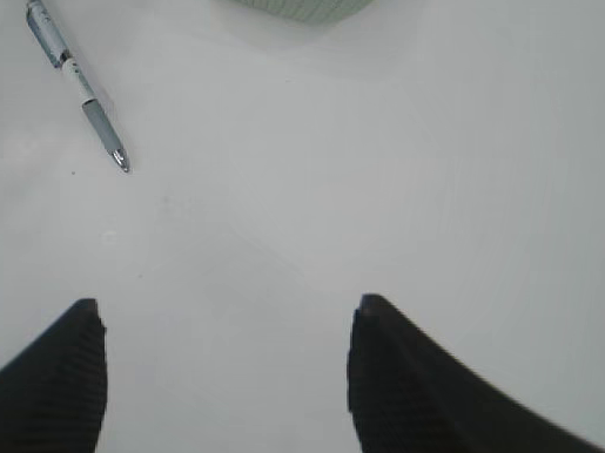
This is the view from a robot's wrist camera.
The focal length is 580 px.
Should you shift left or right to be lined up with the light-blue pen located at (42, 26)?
Left
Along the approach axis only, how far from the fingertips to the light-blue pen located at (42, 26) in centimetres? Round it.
33 centimeters
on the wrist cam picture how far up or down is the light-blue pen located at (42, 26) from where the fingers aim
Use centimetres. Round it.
Up by 1 centimeter
